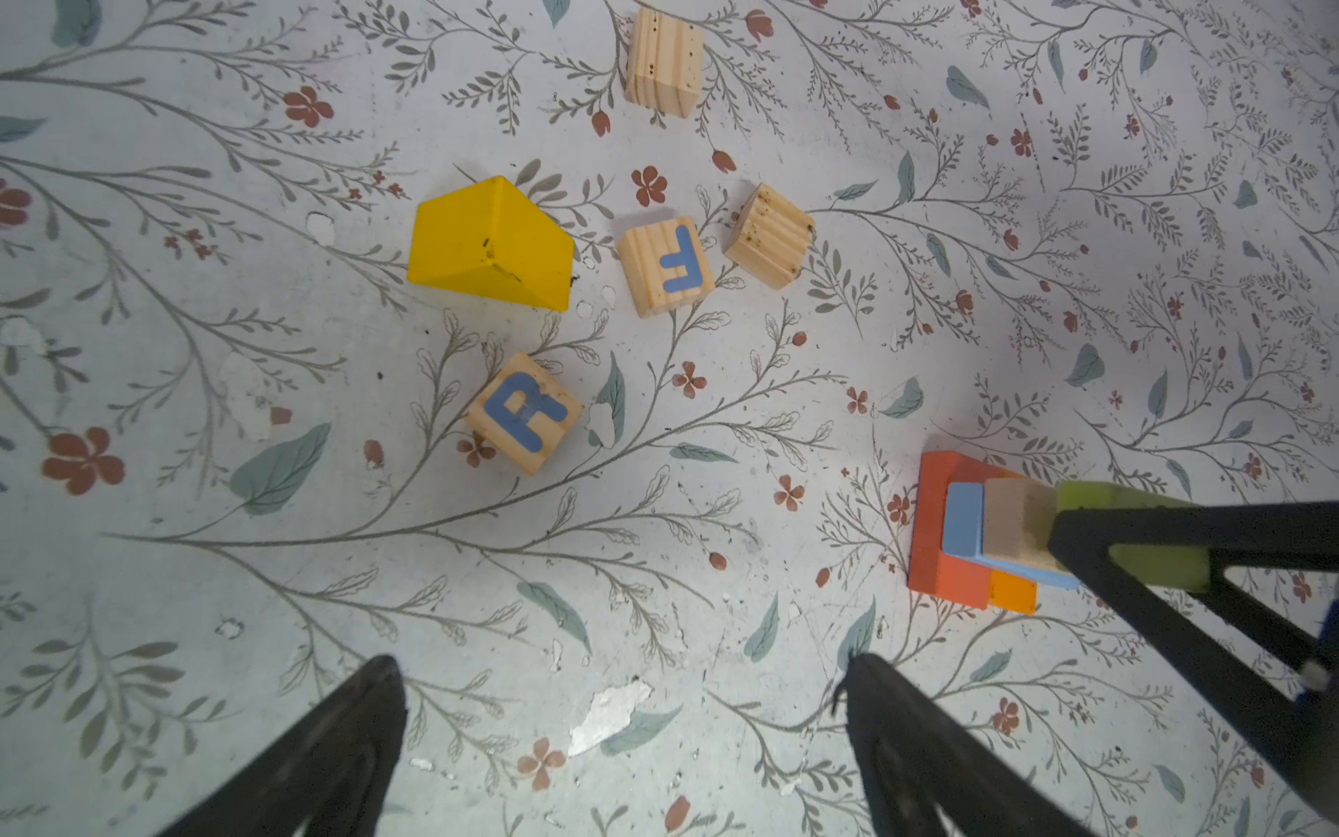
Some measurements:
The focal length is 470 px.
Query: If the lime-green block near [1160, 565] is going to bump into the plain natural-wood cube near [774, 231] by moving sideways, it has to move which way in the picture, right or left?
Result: Left
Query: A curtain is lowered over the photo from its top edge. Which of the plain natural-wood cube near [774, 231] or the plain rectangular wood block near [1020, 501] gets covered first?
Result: The plain natural-wood cube
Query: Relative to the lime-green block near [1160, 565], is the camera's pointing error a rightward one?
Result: No
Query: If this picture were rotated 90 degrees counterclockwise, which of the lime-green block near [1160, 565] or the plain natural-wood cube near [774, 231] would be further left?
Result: The plain natural-wood cube
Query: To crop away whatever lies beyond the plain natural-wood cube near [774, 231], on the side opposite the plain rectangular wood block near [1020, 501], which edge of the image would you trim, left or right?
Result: Left
